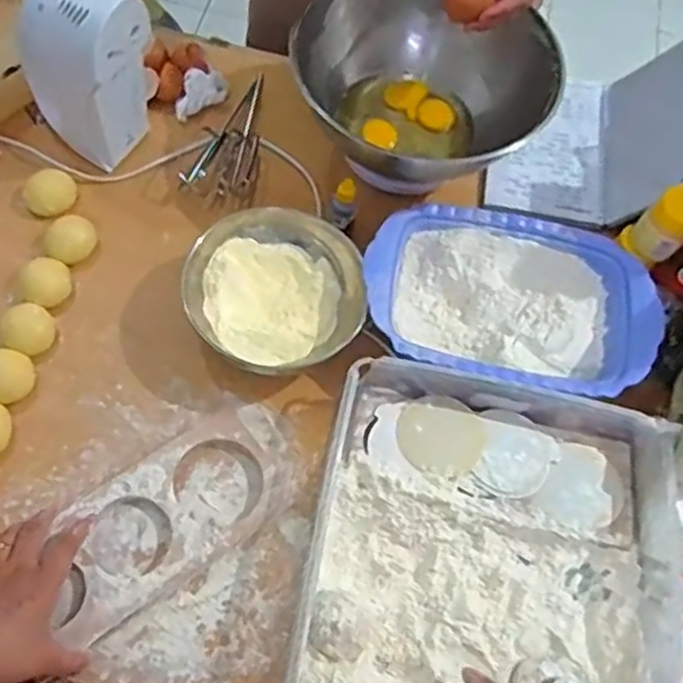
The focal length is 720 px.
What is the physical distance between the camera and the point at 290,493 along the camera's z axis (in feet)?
2.06

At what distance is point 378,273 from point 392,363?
0.302 feet

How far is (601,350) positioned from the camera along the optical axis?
709 millimetres

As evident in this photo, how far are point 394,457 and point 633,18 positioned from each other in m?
2.25

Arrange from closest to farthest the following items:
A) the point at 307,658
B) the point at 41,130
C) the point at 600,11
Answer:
the point at 307,658 < the point at 41,130 < the point at 600,11

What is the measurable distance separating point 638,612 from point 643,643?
0.094 ft

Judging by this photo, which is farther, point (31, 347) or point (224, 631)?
point (31, 347)

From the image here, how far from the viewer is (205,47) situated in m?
0.85

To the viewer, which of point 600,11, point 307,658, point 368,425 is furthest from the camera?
point 600,11

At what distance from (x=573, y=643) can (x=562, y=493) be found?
0.405 ft

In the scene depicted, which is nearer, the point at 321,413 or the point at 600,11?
the point at 321,413

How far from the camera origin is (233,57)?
87.6 centimetres

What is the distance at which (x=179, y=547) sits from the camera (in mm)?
597

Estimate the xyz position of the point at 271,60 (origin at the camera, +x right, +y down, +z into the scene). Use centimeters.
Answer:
(-8.9, -34.8, 90.0)

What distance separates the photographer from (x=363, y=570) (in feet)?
2.00

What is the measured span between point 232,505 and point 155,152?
15.89 inches

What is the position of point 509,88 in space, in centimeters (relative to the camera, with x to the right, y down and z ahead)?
(16.9, -25.7, 76.4)

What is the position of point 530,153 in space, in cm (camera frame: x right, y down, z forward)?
(21.5, -21.5, 85.9)

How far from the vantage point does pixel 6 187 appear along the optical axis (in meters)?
0.75

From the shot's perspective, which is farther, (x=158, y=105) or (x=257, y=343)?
(x=158, y=105)

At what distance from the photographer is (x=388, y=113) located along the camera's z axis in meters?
0.81

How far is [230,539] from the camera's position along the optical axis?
0.61 metres

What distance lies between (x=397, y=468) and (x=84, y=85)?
1.512 ft
